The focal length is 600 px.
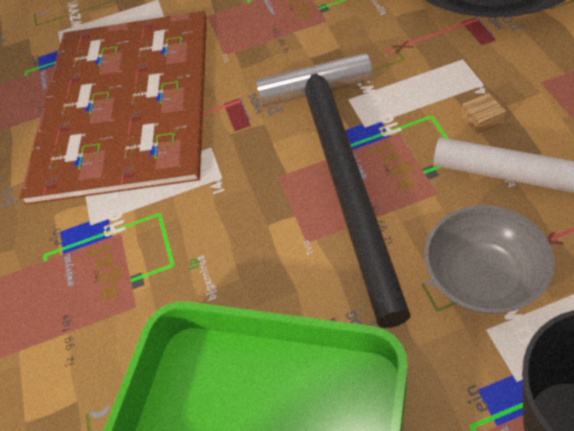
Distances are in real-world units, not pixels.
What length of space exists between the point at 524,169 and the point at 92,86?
43.5 cm

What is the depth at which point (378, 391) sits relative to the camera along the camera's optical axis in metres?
0.409

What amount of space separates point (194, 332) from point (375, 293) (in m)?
0.140

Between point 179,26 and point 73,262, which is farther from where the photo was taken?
point 179,26

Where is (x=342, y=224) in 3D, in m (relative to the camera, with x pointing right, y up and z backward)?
(0.047, -0.007, -0.497)

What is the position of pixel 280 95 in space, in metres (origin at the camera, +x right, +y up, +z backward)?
(-0.006, 0.115, -0.575)

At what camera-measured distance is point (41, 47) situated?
27.80 inches

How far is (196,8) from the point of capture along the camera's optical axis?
70.7 cm

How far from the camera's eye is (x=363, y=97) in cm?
57.9

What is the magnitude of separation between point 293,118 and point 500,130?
19.2cm

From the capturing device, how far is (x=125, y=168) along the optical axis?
21.98 inches

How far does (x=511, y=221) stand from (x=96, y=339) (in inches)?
13.02

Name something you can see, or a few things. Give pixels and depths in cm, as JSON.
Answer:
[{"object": "block", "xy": [483, 113], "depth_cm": 52.4}, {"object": "book", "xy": [121, 110], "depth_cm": 60.6}, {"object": "hammer", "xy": [345, 174], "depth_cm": 49.5}, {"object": "bowl", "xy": [489, 259], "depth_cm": 45.2}]

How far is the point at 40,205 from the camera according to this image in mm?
561

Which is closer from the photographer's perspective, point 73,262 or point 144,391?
point 144,391

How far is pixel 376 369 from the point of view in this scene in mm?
418

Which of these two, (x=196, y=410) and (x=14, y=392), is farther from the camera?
(x=14, y=392)

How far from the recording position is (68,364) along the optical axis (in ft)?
1.514
